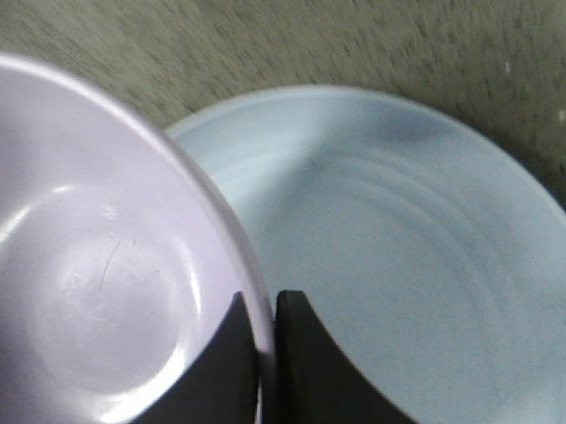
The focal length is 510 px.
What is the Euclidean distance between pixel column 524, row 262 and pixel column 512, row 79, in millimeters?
75 millimeters
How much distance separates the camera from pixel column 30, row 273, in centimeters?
15.7 centimeters
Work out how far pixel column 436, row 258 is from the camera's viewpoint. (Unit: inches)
7.4 inches
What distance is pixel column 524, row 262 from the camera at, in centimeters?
17.2 centimeters
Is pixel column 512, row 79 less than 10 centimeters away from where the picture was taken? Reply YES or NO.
NO
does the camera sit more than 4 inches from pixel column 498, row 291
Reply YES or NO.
YES
